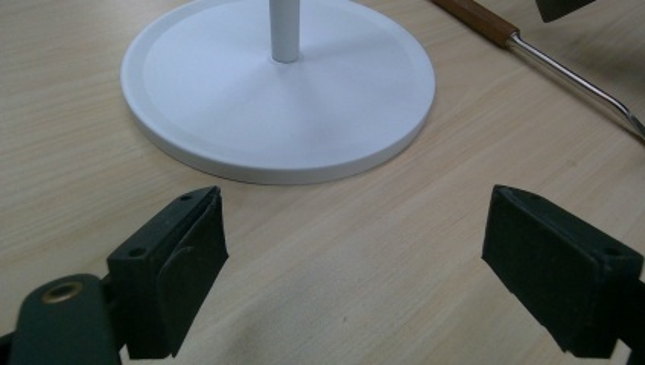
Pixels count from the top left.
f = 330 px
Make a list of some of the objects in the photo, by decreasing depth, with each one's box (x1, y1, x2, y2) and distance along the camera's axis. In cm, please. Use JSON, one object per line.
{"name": "white round stand", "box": [122, 0, 435, 184], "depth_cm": 20.6}
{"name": "dark metal object", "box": [482, 186, 645, 363], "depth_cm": 7.7}
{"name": "dark metal object", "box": [0, 187, 228, 365], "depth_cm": 7.6}

